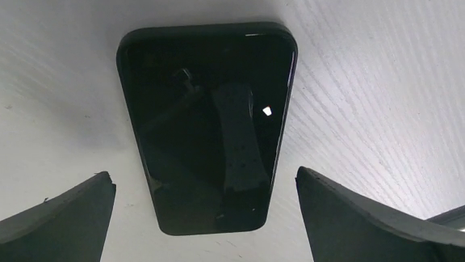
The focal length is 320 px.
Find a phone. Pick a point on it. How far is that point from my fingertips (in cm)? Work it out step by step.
Where the fingertips would meet: at (204, 175), depth ≈ 14.9 cm
Phone: at (207, 87), depth ≈ 13.5 cm
Forward = object depth - fingertip depth = 13.5 - 14.9 = -1.4 cm
Right of the fingertips ≈ 0.1 cm
Down from the fingertips ≈ -3.9 cm
Straight-line distance = sqrt(forward^2 + right^2 + down^2) = sqrt((-1.4)^2 + 0.1^2 + (-3.9)^2) = 4.1 cm
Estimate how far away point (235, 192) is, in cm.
18.6
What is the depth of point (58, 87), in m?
0.135
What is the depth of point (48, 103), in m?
0.140
